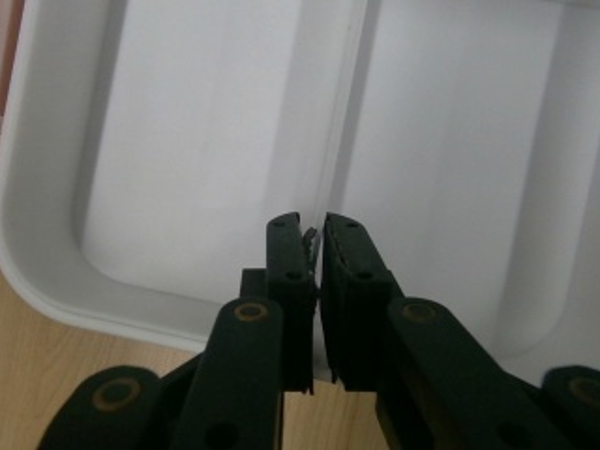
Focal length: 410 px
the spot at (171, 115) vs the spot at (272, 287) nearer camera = The spot at (272, 287)
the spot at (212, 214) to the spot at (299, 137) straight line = 52 mm
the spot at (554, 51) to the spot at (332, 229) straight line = 153 mm
